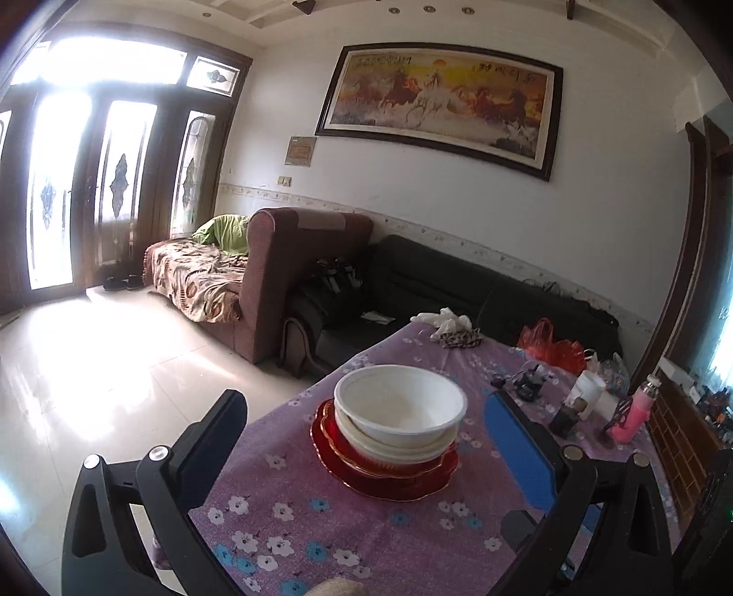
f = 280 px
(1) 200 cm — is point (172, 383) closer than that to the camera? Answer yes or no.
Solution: Yes
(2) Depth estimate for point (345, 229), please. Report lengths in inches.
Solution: 68.2 in
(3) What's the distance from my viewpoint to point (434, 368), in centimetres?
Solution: 61.8 cm
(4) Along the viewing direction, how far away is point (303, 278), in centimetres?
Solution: 155.2 cm
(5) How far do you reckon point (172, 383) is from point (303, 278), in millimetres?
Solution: 957 mm
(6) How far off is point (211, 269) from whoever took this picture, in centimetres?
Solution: 176.6 cm
